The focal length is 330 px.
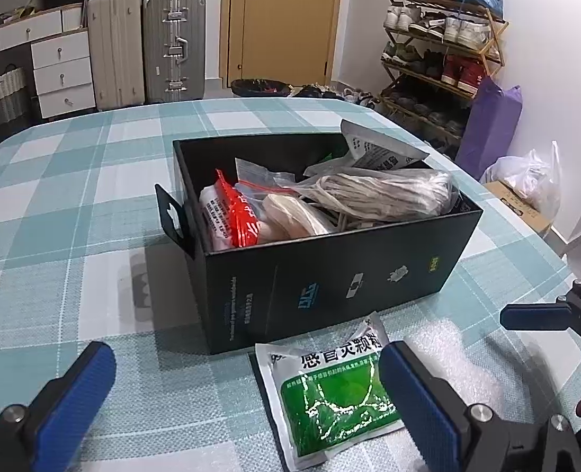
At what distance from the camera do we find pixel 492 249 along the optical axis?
28.7 cm

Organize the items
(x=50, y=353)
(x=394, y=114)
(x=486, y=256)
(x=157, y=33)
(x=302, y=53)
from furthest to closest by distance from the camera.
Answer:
(x=302, y=53) > (x=394, y=114) > (x=157, y=33) > (x=486, y=256) > (x=50, y=353)

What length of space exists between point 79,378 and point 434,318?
0.692 feet

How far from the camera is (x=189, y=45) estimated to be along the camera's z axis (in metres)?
1.51

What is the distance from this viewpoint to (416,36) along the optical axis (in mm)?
1341

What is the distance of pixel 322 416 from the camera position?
0.14 meters

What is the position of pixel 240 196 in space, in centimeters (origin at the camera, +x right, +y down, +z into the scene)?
(-2.8, -2.2, 18.2)

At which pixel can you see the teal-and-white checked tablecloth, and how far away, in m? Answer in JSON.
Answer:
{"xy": [38, 226], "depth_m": 0.221}

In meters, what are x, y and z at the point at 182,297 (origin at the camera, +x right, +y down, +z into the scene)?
(-0.067, 0.038, 0.192)

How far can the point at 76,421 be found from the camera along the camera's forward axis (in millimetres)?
64

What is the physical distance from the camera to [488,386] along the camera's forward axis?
166 mm

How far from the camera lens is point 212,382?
5.96 inches

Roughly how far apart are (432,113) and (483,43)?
1.523 feet

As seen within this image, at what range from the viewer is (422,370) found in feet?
0.29

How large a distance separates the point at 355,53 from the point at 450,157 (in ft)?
4.33

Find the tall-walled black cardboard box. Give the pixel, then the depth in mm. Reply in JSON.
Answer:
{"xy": [335, 264], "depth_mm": 154}

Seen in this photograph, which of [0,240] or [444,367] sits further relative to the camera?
[0,240]

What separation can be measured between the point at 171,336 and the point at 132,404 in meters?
0.05

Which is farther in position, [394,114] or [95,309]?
[394,114]
